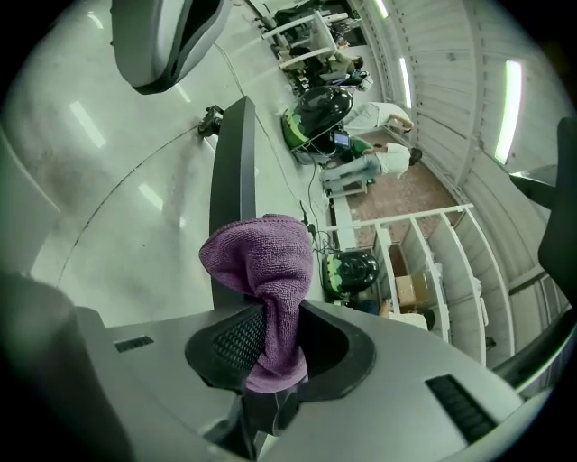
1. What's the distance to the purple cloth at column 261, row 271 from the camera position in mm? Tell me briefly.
It's 95 mm away.
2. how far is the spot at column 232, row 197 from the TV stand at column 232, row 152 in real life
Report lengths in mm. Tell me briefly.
Best guess: 60 mm.
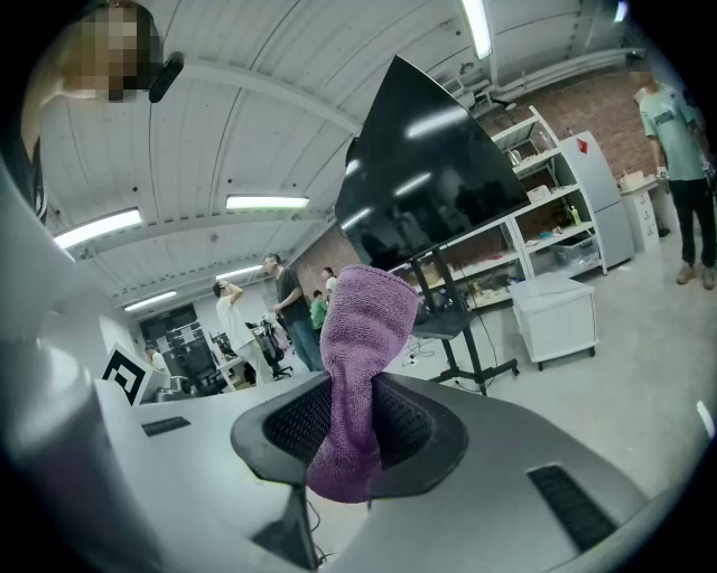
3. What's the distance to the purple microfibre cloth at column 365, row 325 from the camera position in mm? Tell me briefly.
It's 101 mm away.
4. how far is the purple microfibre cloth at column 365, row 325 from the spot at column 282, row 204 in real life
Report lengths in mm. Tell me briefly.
Best guess: 2670 mm.
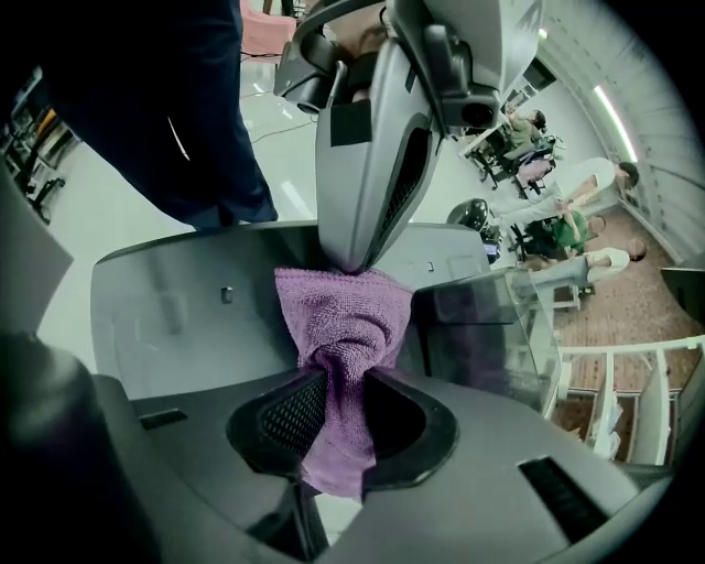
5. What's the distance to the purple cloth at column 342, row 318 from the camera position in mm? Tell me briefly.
It's 100 mm away.
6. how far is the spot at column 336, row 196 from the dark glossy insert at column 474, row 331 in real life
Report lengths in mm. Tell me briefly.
Best guess: 122 mm.
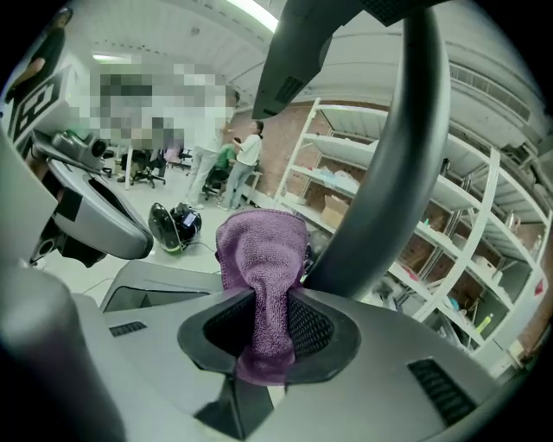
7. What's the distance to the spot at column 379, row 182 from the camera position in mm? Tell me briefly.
It's 70 mm away.
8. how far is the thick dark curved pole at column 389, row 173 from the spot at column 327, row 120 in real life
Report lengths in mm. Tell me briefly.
Best guess: 2177 mm.
